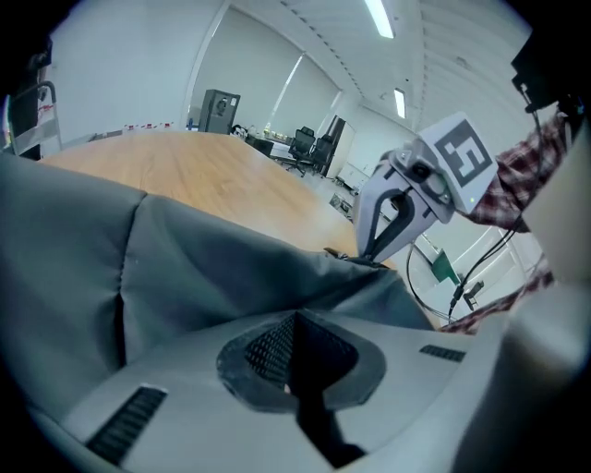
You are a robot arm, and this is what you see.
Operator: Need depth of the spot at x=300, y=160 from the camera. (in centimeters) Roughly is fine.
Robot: 324 centimeters
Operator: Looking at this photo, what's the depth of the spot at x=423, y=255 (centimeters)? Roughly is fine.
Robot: 323 centimeters
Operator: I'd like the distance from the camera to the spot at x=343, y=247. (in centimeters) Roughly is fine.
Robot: 26 centimeters
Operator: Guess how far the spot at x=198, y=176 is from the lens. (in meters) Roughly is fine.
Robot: 0.21 meters
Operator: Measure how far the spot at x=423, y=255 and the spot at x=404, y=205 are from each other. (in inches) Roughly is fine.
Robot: 191 inches
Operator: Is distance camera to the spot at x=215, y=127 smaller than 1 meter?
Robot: No
